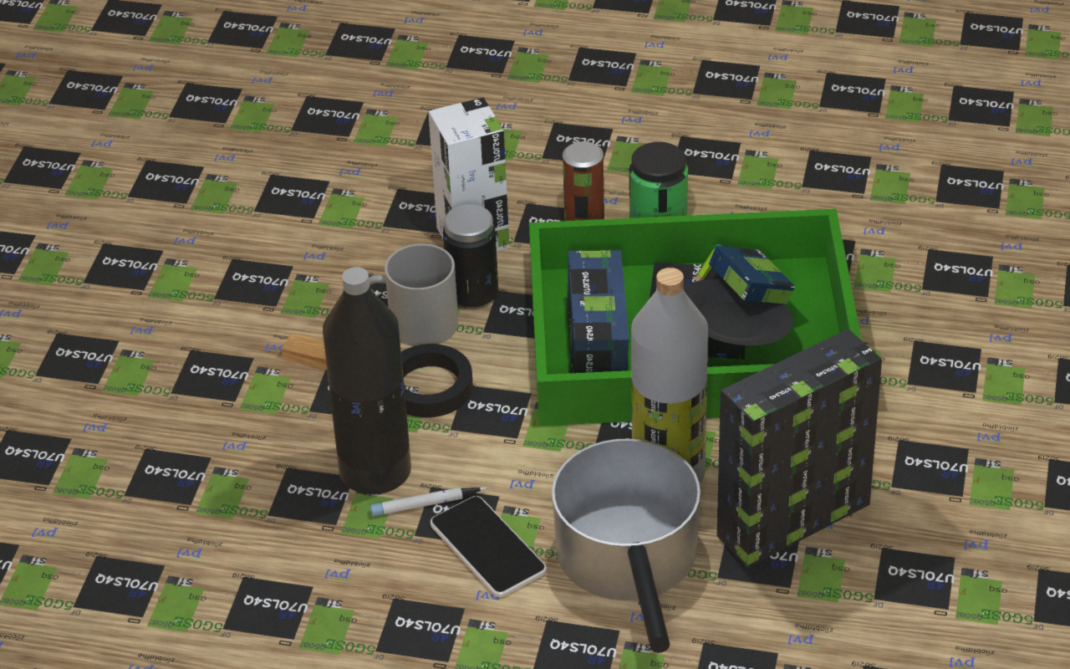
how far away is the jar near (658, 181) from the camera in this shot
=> 3.33 m
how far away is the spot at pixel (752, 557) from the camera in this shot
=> 2.96 m
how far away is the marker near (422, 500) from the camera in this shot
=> 3.04 m
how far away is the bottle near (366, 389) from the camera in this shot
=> 2.95 m
